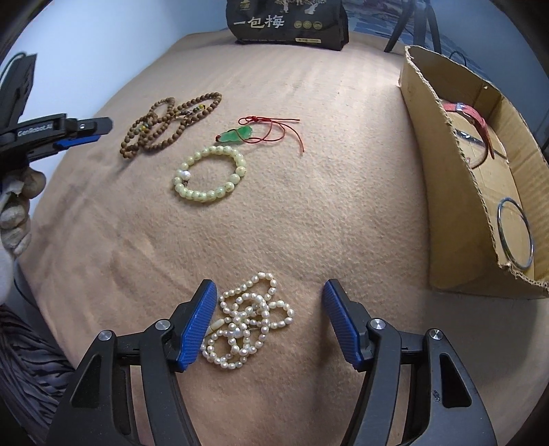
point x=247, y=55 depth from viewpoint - 27 cm
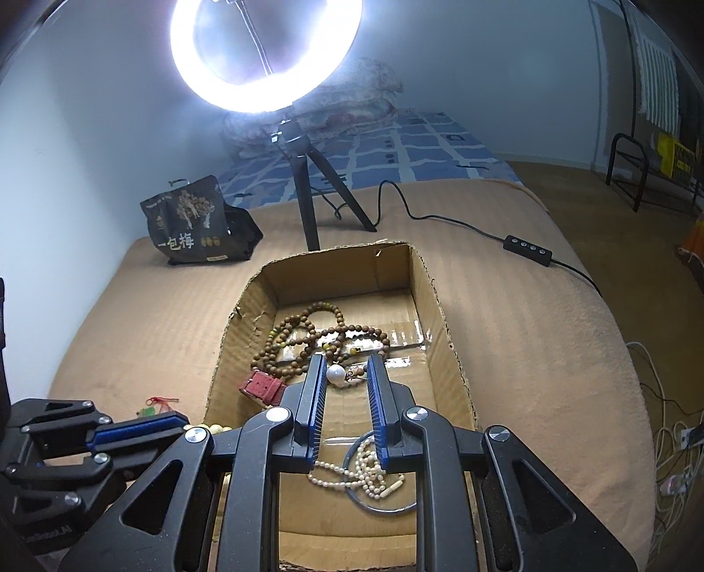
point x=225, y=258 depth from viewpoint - 41 cm
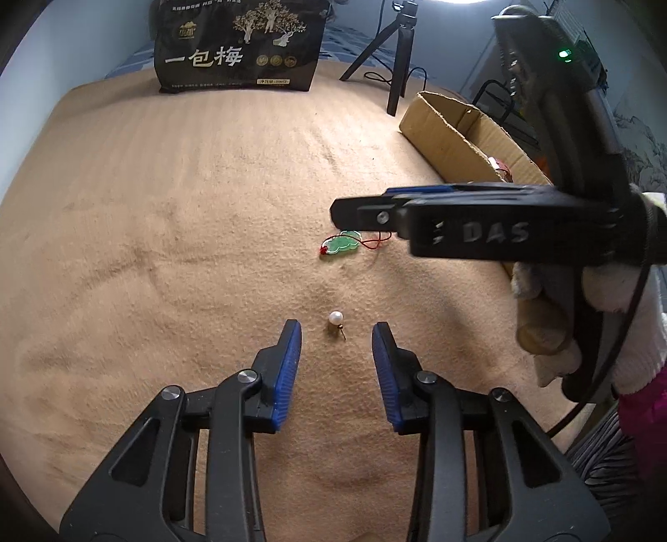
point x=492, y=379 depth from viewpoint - 16 cm
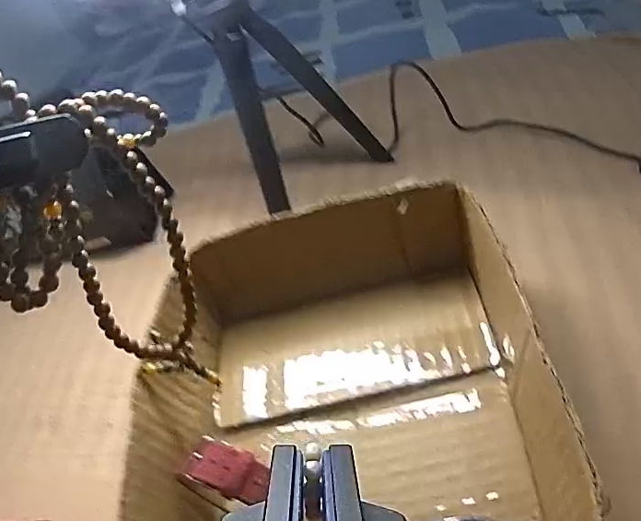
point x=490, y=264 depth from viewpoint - 26 cm
